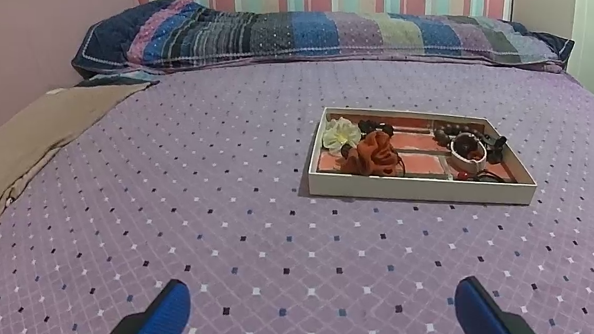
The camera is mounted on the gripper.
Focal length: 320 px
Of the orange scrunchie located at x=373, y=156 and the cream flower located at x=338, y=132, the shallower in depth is the orange scrunchie.
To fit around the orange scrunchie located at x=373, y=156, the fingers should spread 6.3 cm.
